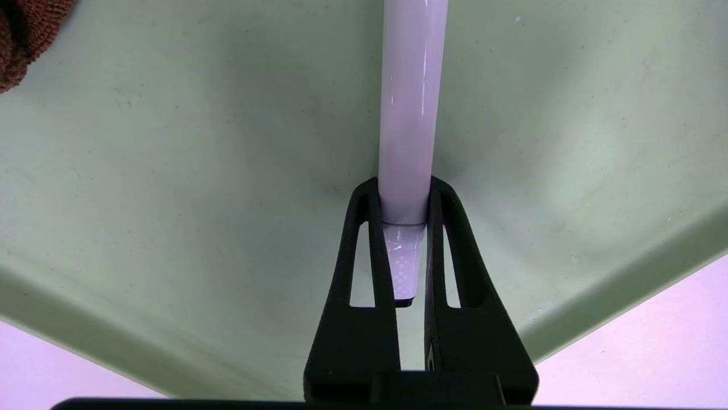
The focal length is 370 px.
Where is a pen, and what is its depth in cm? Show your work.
Position in the image: (406, 142)
Edges: (379, 148), (433, 151)
Size in pixels = sqrt((433 - 379)^2 + (151 - 148)^2) = 54 px
Actual size ≈ 1.5 cm
Distance from the camera = focal length * actual size / size in pixels = 370 * 1.5 / 54 = 10.3 cm
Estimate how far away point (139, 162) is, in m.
0.110
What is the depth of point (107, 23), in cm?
9.2
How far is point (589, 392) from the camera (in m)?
0.181
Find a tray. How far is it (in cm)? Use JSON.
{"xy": [171, 199], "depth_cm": 11.6}
